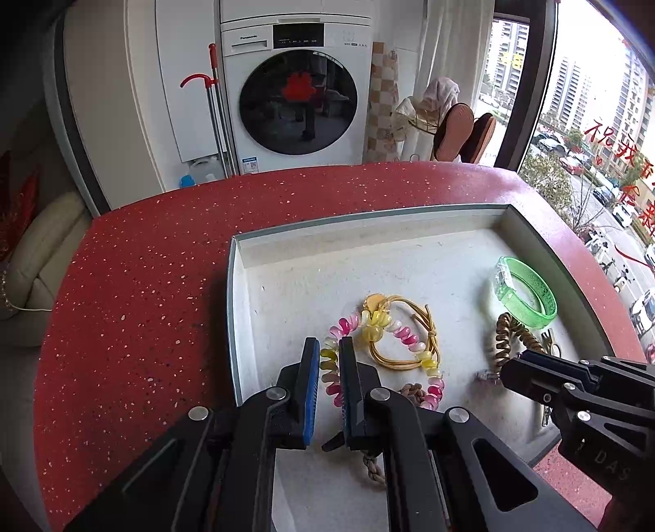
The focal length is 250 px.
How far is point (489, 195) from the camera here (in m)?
0.30

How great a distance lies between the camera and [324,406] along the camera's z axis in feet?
0.44

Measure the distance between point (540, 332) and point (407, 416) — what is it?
0.18 m

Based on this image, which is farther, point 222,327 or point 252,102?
point 252,102

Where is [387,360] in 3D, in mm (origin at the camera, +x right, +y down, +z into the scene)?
(35, 50, 148)

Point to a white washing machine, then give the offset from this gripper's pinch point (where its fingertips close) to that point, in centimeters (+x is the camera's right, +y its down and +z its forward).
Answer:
[299, 90], offset (-12.4, -79.0, 67.0)

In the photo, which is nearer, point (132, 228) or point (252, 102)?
point (132, 228)

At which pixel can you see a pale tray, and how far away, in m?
(242,311), 0.158 m

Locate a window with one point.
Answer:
(594, 123)

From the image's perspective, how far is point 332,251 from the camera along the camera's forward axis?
20.8 centimetres

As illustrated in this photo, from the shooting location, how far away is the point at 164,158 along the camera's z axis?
71.2cm

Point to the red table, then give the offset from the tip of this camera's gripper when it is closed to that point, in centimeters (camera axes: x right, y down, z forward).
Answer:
(135,311), offset (-16.8, -0.7, 3.9)

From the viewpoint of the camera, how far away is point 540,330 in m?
0.16

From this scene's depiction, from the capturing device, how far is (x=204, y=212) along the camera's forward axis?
0.824 feet

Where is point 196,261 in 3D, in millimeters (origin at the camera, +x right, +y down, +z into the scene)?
(-121, -16, 206)

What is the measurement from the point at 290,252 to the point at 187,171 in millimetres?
1089

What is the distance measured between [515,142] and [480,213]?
2.824 ft

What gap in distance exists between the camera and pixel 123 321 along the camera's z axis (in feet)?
0.53

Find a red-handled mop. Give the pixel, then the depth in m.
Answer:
[213,107], 0.621 m

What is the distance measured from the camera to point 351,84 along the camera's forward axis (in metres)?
0.83

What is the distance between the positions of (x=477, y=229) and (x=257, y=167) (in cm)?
105.5

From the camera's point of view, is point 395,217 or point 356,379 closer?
point 356,379
